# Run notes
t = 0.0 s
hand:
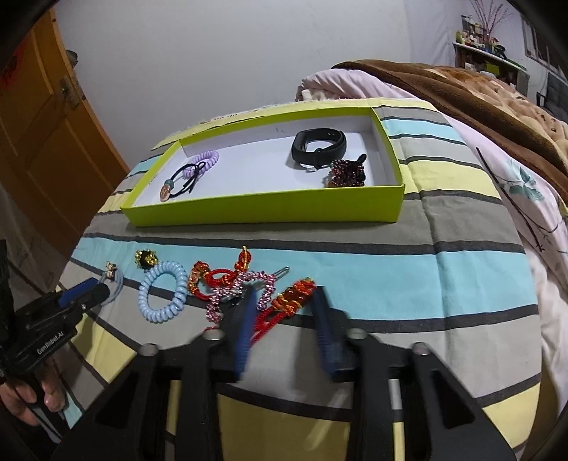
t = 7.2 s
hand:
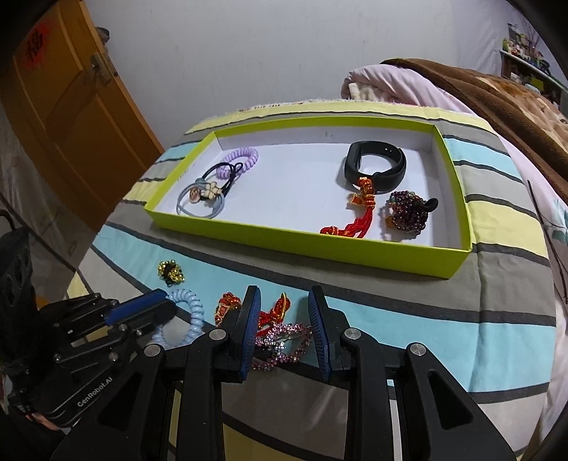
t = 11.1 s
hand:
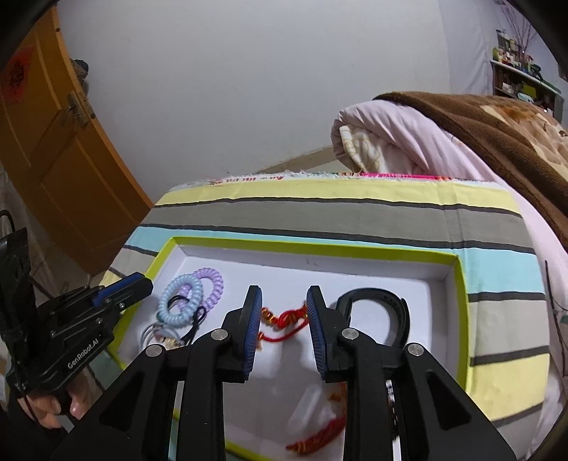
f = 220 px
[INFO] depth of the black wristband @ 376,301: 0.150 m
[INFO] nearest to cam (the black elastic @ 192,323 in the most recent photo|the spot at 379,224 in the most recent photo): The black elastic @ 192,323 in the most recent photo
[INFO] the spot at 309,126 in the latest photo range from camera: 1.092 m
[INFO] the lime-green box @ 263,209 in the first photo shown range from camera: 0.158 m
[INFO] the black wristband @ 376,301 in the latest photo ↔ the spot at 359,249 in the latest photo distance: 0.043 m
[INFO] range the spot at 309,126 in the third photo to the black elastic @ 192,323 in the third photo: 1.173 m
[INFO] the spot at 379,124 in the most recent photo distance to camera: 0.383 m
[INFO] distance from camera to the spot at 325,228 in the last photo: 0.215 m
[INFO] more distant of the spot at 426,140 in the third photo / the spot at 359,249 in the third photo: The spot at 426,140 in the third photo
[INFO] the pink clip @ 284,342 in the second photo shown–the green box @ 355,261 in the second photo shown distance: 0.066 m
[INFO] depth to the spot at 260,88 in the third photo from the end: 1.044 m
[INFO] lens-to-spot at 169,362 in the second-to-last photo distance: 0.065 m
